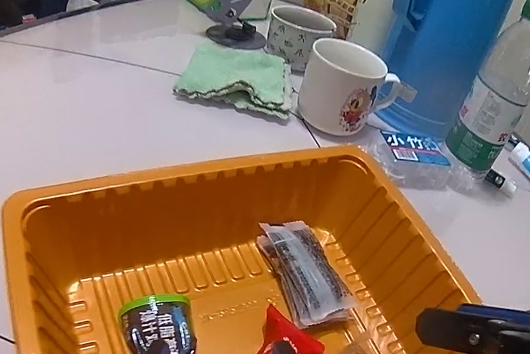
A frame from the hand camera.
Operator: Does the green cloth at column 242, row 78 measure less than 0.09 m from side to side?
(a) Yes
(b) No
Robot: b
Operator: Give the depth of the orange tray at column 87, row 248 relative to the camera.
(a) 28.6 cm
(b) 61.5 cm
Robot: a
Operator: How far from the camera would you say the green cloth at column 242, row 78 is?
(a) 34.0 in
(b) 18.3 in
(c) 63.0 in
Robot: b
